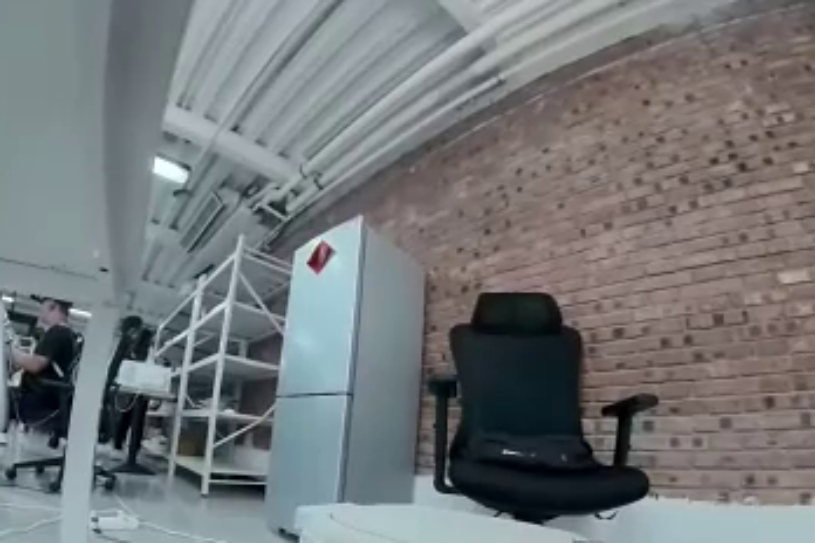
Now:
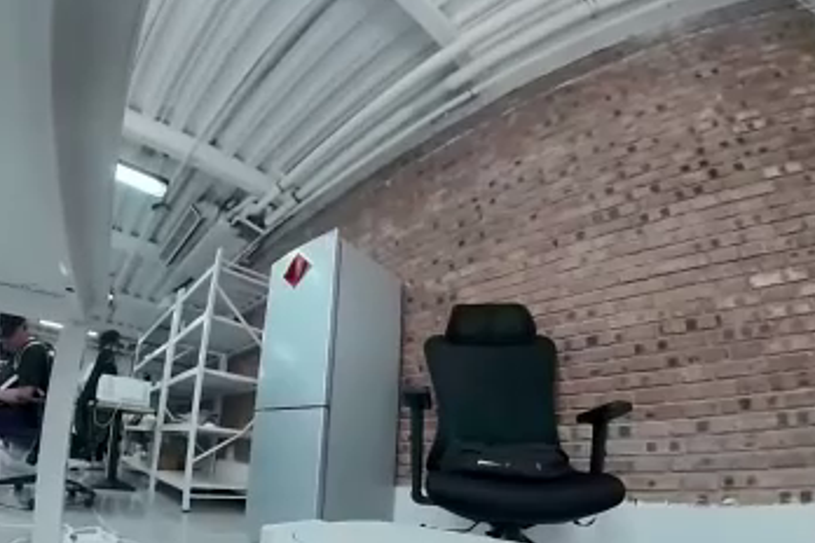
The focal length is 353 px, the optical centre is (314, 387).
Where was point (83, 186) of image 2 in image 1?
[125, 165]
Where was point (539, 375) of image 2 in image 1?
[565, 366]
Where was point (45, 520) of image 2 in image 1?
[73, 501]
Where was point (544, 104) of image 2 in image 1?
[572, 92]
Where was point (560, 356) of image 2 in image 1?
[586, 348]
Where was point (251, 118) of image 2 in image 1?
[273, 104]
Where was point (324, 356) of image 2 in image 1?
[348, 344]
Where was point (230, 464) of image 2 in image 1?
[249, 450]
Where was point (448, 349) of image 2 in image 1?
[473, 339]
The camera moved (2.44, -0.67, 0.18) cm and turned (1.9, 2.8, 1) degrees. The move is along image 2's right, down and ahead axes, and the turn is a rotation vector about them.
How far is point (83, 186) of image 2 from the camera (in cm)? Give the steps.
Match in image 1: (125, 165)
Lens distortion: too large to triangulate
Depth by eye ≈ 28.5 cm
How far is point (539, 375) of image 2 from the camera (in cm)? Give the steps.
Match in image 1: (565, 366)
Lens distortion: too large to triangulate
Depth by eye ≈ 118.5 cm
